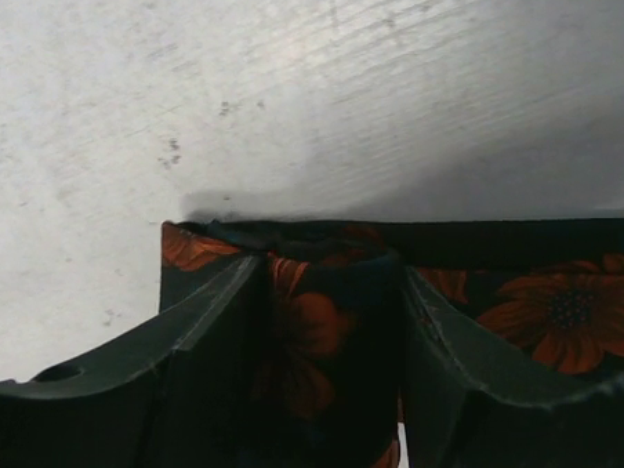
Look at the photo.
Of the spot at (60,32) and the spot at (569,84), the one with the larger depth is the spot at (60,32).
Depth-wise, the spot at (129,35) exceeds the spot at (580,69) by 4.2 cm.
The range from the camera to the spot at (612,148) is 12.9 cm.
